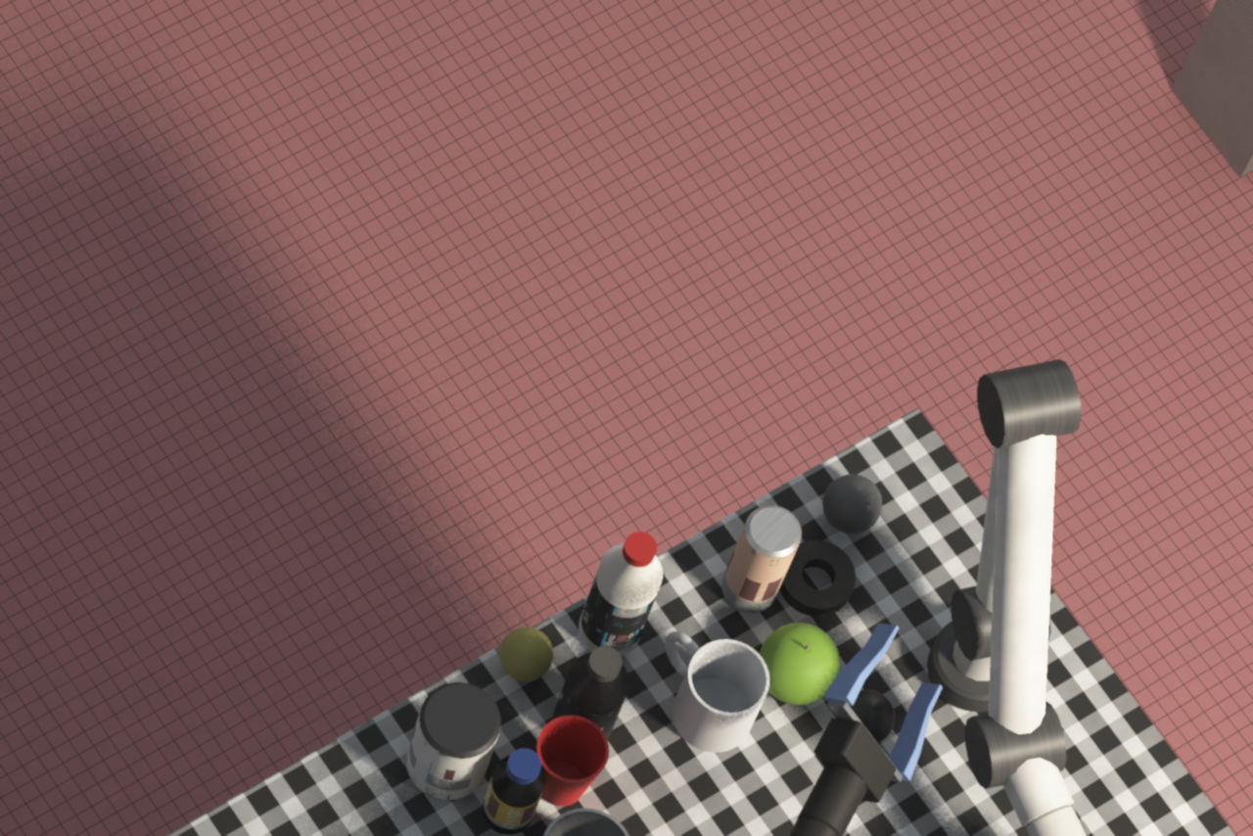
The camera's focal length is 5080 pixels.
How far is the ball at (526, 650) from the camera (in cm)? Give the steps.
Real size ≈ 5.0 cm
Endpoints: (526, 627), (526, 680)
Size in the image = 680 - 627 = 53 px
Depth = focal length × real size / size in the image = 5080 × 5.0 / 53 = 479.2 cm
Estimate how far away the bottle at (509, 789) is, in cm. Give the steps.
Real size ≈ 4.7 cm
Endpoints: (489, 782), (538, 799)
Size in the image = √((538 - 489)² + (799 - 782)²) = 52 px
Depth = focal length × real size / size in the image = 5080 × 4.7 / 52 = 459.2 cm
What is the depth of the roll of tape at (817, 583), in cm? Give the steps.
Real size ≈ 7.6 cm
Endpoints: (804, 614), (835, 545)
Size in the image = √((835 - 804)² + (614 - 545)²) = 76 px
Depth = focal length × real size / size in the image = 5080 × 7.6 / 76 = 508.0 cm
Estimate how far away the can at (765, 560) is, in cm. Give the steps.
Real size ≈ 5.2 cm
Endpoints: (735, 547), (787, 570)
Size in the image = √((787 - 735)² + (570 - 547)²) = 57 px
Depth = focal length × real size / size in the image = 5080 × 5.2 / 57 = 463.4 cm
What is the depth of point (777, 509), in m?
4.68
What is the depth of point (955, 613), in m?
4.69
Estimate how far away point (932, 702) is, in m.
4.52
